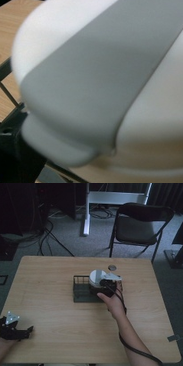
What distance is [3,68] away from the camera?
0.153 meters

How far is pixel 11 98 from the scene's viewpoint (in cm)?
16.4

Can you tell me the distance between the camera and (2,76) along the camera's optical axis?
15.4 centimetres

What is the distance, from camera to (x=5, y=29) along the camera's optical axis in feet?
1.359

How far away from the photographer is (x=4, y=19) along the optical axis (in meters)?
0.447

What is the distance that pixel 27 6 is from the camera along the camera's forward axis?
0.474 meters

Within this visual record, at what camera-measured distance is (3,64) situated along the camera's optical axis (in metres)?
0.153

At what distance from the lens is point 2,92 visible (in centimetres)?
29.1

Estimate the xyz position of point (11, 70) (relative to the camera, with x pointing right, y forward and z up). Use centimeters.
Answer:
(-6.2, 16.0, 1.6)

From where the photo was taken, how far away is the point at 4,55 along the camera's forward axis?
35.3 cm
